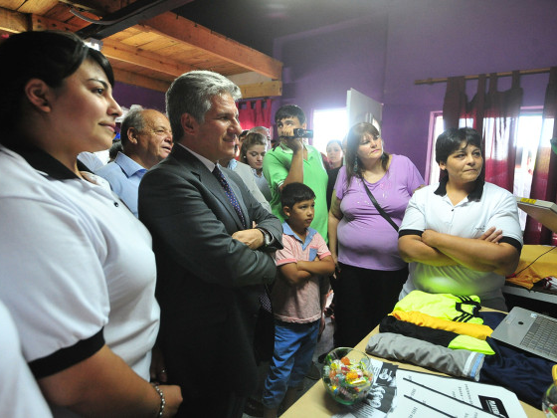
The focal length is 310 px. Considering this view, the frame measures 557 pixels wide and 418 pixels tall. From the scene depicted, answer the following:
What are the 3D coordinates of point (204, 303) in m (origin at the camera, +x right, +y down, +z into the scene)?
(-0.24, 0.30, 1.02)

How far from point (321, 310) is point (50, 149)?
5.75 ft

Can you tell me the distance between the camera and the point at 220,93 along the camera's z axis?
1.12 metres

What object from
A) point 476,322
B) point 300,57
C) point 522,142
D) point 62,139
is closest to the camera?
point 62,139

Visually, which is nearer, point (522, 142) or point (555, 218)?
point (555, 218)

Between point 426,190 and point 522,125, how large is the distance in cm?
296

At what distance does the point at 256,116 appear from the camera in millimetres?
5923

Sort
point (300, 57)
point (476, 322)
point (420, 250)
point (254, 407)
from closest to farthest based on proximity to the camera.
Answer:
point (476, 322) < point (420, 250) < point (254, 407) < point (300, 57)

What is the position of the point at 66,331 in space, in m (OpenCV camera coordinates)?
(-0.36, 0.21, 0.54)

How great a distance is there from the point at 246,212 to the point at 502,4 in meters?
4.29

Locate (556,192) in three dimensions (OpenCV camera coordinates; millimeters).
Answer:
(3077, -181, 3354)

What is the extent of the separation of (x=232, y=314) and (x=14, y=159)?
2.33 feet

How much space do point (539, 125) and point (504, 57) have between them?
2.96 feet

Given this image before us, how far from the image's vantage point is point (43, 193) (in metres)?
0.57

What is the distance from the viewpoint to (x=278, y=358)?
1805mm

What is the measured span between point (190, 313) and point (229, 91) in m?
0.78

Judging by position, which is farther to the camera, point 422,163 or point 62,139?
point 422,163

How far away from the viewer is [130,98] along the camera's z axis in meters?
6.23

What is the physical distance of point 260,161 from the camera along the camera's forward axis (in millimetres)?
2962

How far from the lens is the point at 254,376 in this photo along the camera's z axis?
3.58ft

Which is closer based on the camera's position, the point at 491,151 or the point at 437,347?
the point at 437,347

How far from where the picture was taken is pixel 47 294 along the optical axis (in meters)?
0.53

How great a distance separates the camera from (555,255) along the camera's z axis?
207 centimetres
